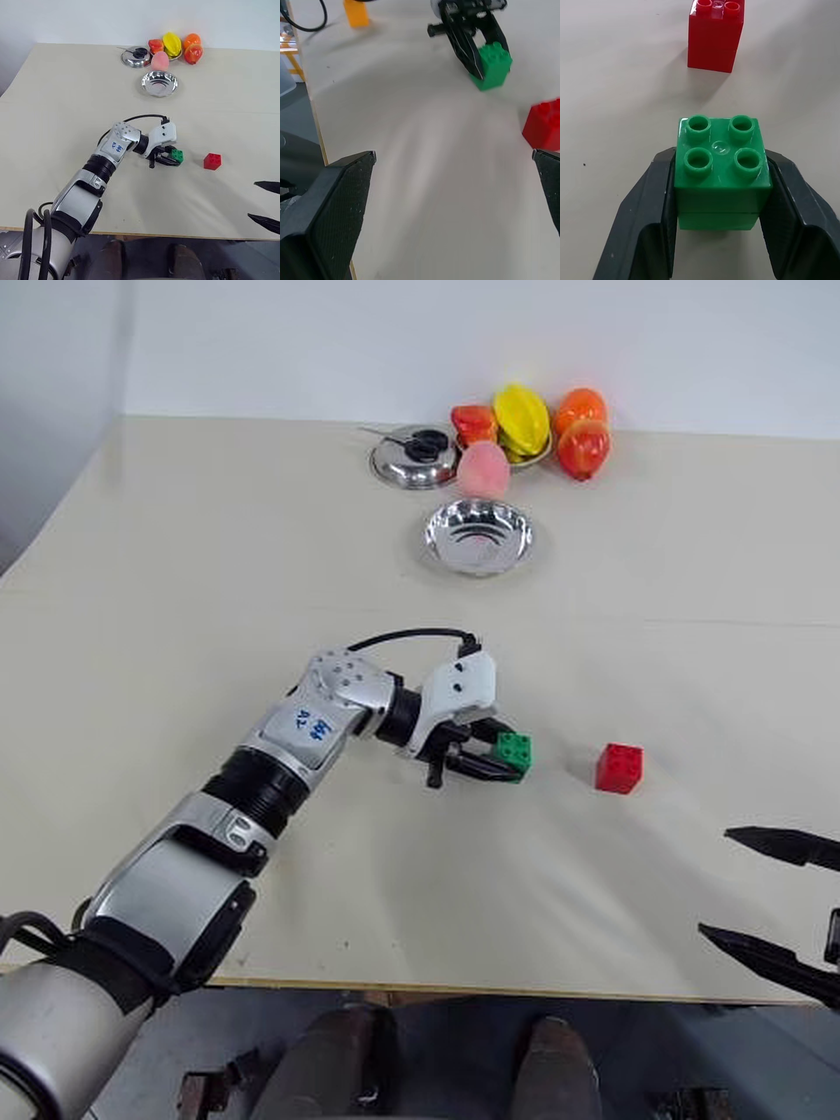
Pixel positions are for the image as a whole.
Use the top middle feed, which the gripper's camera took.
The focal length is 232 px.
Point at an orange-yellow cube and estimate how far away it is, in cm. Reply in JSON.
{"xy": [356, 12], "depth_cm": 36.2}
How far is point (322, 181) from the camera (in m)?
0.068
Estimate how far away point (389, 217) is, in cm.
17.4
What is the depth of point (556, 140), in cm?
19.8
